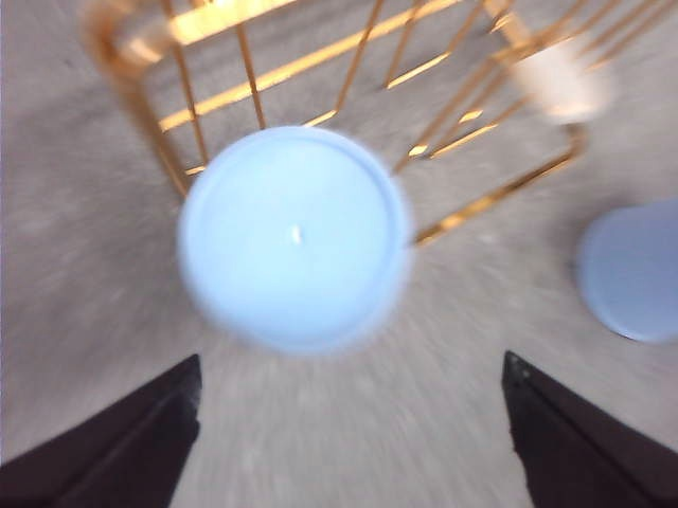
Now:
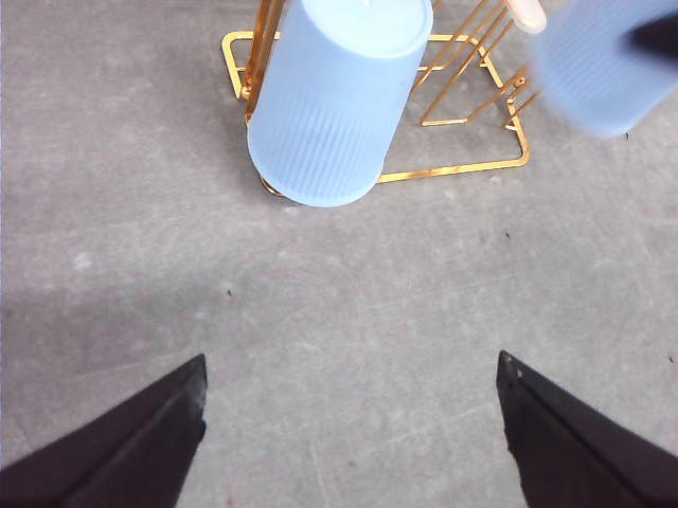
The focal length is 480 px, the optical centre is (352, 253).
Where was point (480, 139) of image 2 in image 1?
[512, 141]
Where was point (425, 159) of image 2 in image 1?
[445, 200]
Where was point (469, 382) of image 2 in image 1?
hidden
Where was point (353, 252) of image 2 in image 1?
[383, 361]
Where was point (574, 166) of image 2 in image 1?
[646, 130]
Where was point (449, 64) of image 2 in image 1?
[451, 44]
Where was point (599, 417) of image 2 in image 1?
on the gripper
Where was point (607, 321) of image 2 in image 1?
out of view
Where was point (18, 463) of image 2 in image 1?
on the gripper
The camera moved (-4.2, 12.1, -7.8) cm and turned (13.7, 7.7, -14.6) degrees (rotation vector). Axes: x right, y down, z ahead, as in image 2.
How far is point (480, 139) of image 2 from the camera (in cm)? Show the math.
Same point in image 1: (512, 141)
Lens distortion: small
Without the rotation = (512, 141) rotated by (-13.7, -7.7, 14.6) degrees = (449, 292)
Parallax in y = 292 − 139 = 153 px
Pixels from centre = 292 − 253 = 39 px
Depth = (focal length × move down − pixels from centre × move ahead) / parallax = (480 × 12.1 − 39 × (-7.8)) / 153 = (5808 − (-304.2)) / 153 = 6112.2 / 153 = 39.9 cm
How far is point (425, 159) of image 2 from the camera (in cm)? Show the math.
Same point in image 1: (445, 200)
Lens distortion: small
Without the rotation = (445, 200) rotated by (-13.7, -7.7, 14.6) degrees = (376, 331)
Parallax in y = 331 − 159 = 172 px
Pixels from centre = 331 − 253 = 78 px
Depth = (focal length × move down − pixels from centre × move ahead) / parallax = (480 × 12.1 − 78 × (-7.8)) / 172 = (5808 − (-608.4)) / 172 = 6416.4 / 172 = 37.3 cm
